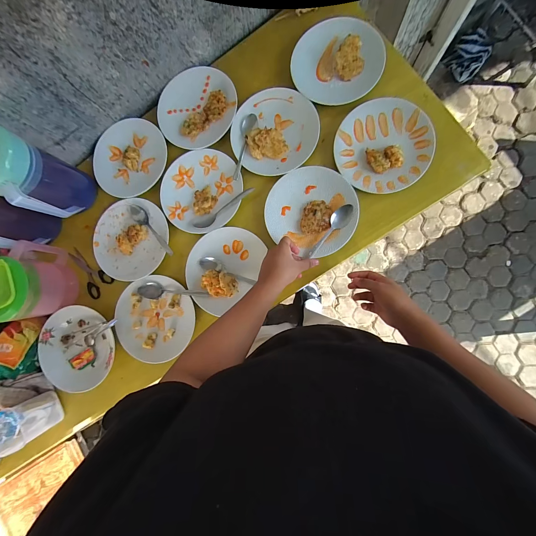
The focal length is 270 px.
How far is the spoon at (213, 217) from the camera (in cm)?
62.3
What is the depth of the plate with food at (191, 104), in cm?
66.7
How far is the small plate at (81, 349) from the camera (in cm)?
64.8
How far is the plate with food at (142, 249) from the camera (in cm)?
65.4
